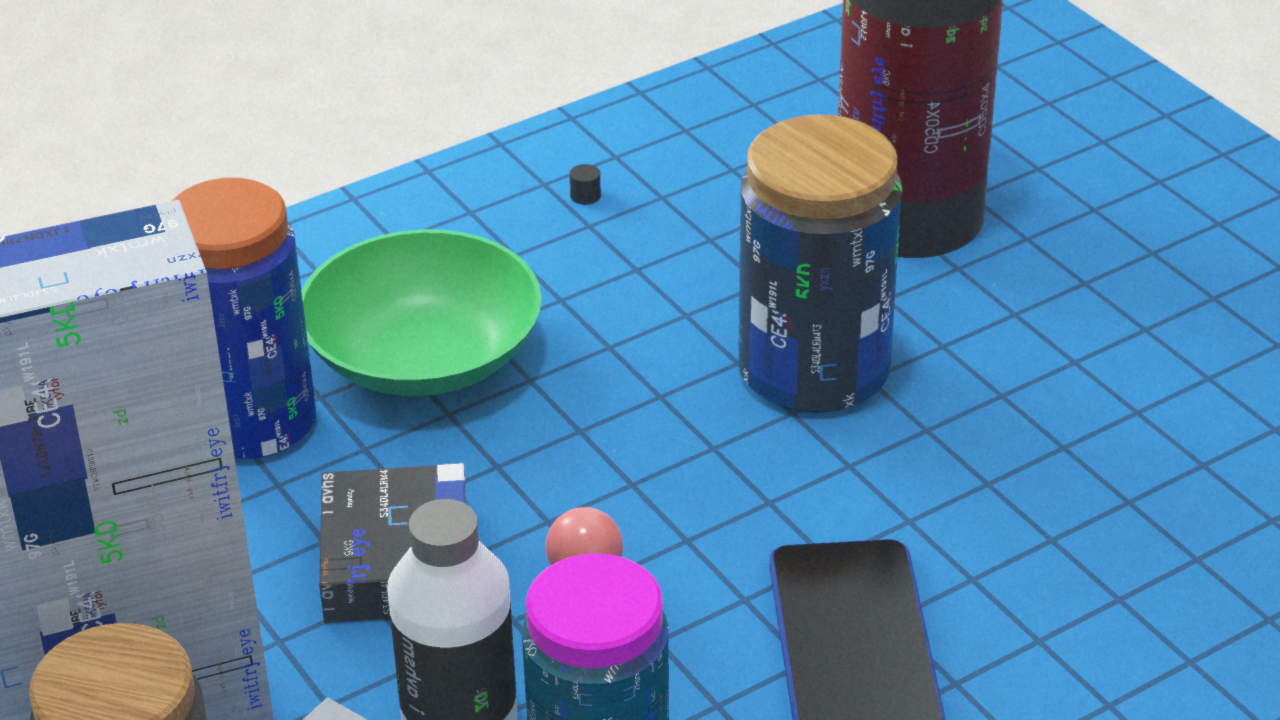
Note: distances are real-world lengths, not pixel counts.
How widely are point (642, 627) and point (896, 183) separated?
0.331 metres

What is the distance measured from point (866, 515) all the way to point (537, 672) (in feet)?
0.863

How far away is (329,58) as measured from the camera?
3.198 m

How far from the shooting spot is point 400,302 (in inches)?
56.84

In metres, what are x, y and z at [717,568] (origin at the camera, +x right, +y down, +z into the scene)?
(0.039, 0.104, 1.285)

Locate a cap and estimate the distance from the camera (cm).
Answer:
(585,184), 151.6 cm

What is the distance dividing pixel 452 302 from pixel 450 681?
339 mm

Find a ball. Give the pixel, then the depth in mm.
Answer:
[583,535], 1252 mm

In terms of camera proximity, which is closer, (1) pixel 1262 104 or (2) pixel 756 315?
(2) pixel 756 315

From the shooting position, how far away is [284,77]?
10.386ft

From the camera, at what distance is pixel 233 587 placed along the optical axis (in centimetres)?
113.7

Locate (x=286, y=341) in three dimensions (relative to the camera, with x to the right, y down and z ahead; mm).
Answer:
(-180, -9, 1313)

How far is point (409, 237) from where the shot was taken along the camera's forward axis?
1.445 m

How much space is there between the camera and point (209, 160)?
119.26 inches

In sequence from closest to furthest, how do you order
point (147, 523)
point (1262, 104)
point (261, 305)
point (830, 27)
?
point (147, 523) → point (261, 305) → point (830, 27) → point (1262, 104)

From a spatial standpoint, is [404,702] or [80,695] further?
[404,702]

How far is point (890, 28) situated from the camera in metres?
1.390

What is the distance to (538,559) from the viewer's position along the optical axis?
4.237 ft

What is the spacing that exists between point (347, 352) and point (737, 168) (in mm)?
285
